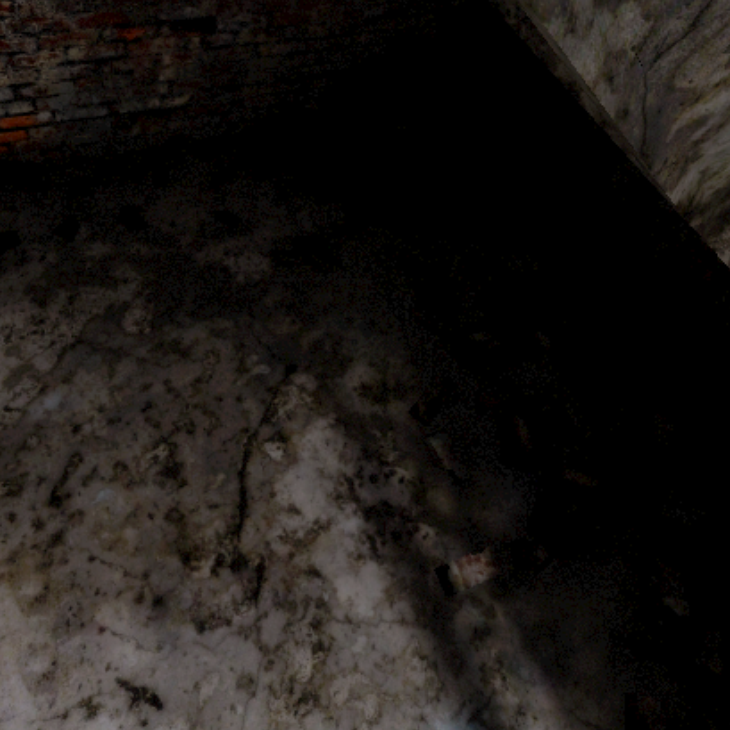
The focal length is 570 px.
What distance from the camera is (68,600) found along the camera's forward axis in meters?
2.40

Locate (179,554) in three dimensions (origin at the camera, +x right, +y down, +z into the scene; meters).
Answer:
(-0.85, 0.83, 2.59)

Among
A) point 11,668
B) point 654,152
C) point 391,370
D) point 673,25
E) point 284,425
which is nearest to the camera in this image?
point 673,25

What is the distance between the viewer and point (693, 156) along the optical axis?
142 cm

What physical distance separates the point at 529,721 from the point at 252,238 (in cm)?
277

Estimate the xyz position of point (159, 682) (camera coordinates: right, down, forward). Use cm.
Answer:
(-84, 126, 237)

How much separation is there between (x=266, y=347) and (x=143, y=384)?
0.68 metres

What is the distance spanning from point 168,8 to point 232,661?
319 cm

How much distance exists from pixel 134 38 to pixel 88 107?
526 mm

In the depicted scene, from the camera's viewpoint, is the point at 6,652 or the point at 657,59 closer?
the point at 657,59

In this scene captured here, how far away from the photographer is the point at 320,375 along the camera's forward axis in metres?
3.14

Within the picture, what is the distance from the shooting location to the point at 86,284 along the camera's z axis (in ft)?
9.94

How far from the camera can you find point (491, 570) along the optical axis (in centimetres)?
283

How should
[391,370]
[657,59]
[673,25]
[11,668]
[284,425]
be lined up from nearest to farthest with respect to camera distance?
[673,25] → [657,59] → [11,668] → [284,425] → [391,370]

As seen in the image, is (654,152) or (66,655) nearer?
(654,152)

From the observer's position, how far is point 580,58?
0.90 metres

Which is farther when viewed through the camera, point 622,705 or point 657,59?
point 622,705

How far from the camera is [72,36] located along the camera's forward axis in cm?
269

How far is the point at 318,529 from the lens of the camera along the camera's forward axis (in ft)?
9.17

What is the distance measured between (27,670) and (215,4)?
3291mm

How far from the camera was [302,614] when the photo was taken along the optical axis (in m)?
2.62

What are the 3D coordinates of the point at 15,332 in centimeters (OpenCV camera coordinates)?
(-185, -17, 281)

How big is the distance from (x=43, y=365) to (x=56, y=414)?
0.29 m
